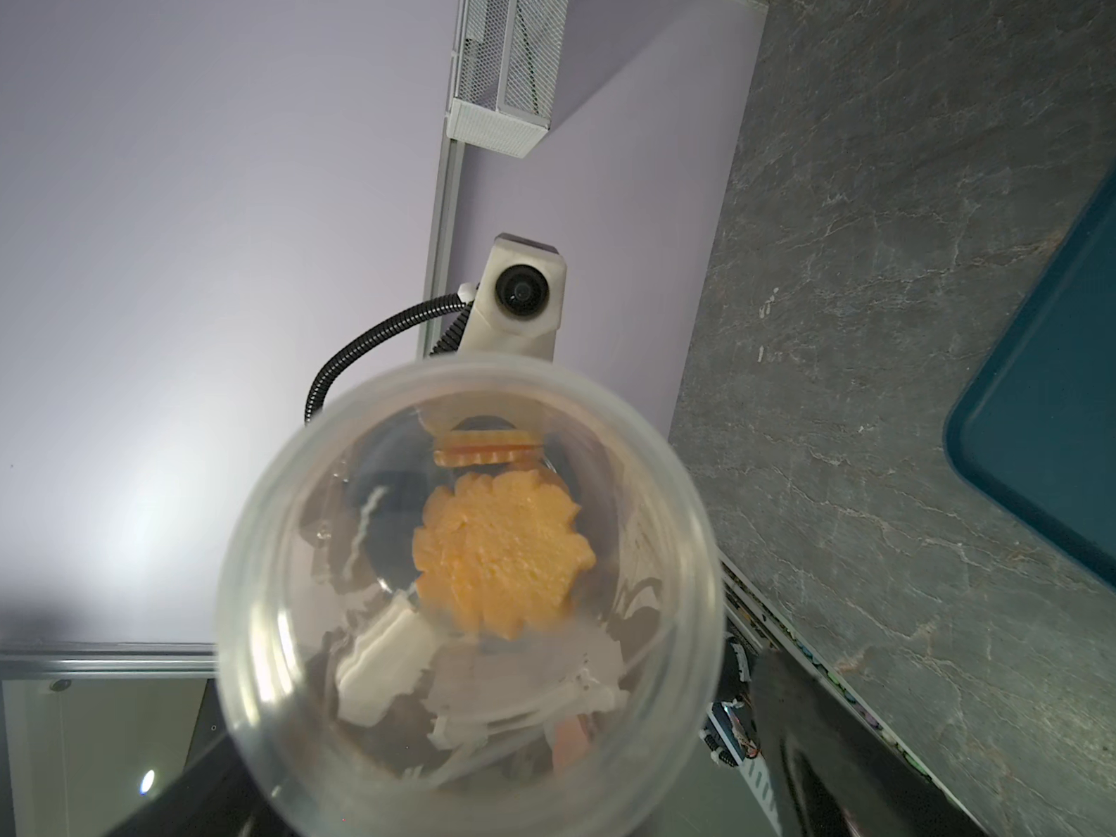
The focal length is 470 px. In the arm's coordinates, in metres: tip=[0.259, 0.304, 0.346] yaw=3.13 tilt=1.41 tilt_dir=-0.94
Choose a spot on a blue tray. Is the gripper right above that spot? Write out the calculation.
Blue tray: pixel (1037, 444)
Spot straight below the gripper: right of the image
Gap right in the image ≈ -0.078 m
Gap up in the image ≈ 0.117 m
Image right, in the arm's axes = (cos(yaw), sin(yaw)) = (cos(3.13), sin(3.13)) = (-1.000, 0.012)
Image up, in the arm's axes = (-sin(yaw), cos(yaw)) = (-0.012, -1.000)
Move = gap right · image right + gap up · image up = -0.078 · (-1.000, 0.012) + 0.117 · (-0.012, -1.000) = (0.077, -0.118) m
Target = tip + move = (0.259, 0.304) + (0.077, -0.118) = (0.336, 0.186) m
Length of the move = √(0.077² + (-0.118)²) = 0.141 m
Lined up (within 0.02 m)? 0.141 ≥ 0.02, so no
